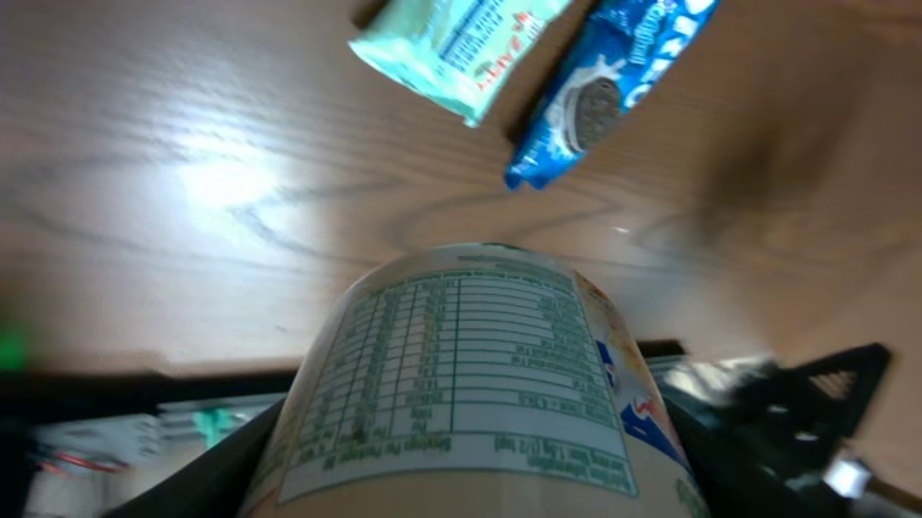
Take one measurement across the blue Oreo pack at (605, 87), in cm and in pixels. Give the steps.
Real span ≈ 4.9 cm
Edge pixels: (568, 56), (630, 108)
Span in the image = √((630 − 568)² + (108 − 56)²) = 81 px
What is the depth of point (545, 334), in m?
0.07
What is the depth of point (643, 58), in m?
0.27
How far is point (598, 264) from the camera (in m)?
0.44
